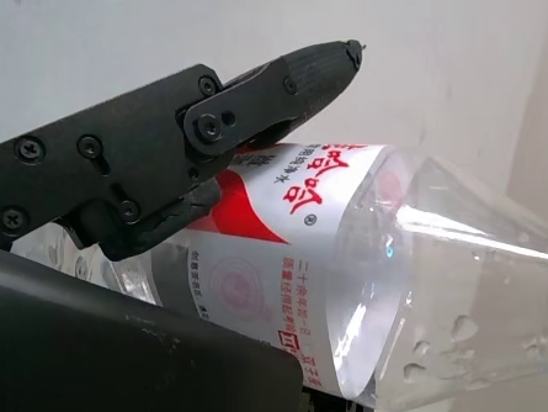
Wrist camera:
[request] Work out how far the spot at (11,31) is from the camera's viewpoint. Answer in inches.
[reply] Roughly 6 inches from the viewpoint.
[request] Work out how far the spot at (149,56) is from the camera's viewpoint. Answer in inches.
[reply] Roughly 8 inches from the viewpoint.
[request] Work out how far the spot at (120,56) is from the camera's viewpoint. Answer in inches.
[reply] Roughly 7 inches from the viewpoint.
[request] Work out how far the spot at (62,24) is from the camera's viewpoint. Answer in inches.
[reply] Roughly 7 inches from the viewpoint.
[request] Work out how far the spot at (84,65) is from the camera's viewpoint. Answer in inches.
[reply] Roughly 7 inches from the viewpoint.
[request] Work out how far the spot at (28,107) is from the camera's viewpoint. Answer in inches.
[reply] Roughly 7 inches from the viewpoint.
